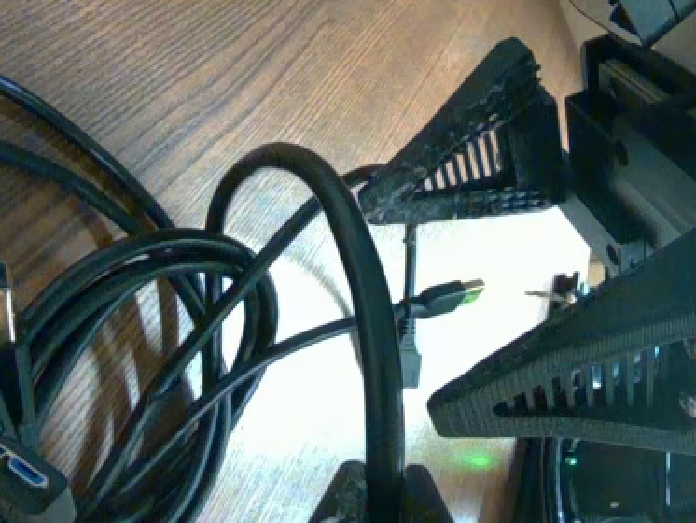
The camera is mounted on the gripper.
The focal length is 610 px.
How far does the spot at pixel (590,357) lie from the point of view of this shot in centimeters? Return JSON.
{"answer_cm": 12.8}
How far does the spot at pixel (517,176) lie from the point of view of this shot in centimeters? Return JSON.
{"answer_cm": 22.3}
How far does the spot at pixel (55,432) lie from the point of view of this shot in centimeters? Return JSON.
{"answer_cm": 19.4}
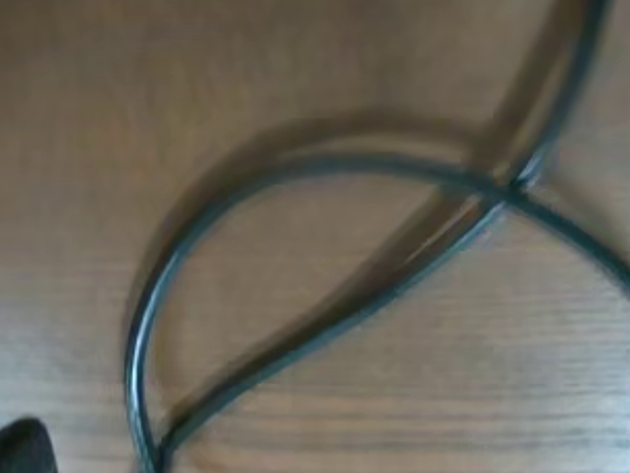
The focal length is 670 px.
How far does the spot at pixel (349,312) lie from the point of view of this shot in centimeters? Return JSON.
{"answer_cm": 18.8}
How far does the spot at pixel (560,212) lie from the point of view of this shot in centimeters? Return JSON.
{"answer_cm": 16.6}
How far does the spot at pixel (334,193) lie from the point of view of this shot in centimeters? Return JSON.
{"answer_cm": 17.9}
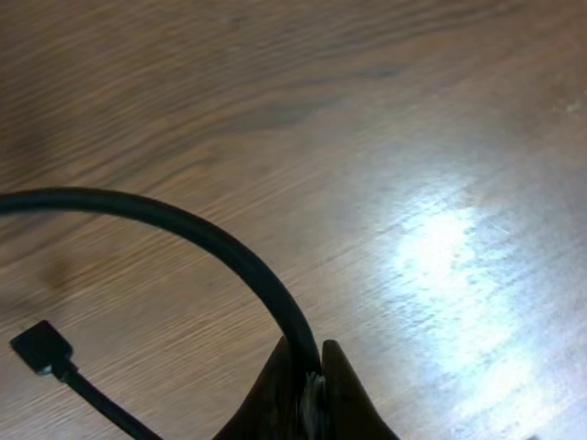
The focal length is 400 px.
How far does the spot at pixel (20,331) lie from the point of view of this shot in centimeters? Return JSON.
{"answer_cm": 19.0}
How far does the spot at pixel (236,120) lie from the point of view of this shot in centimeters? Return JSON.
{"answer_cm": 18.3}
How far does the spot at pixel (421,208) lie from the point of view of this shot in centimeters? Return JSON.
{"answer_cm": 21.7}
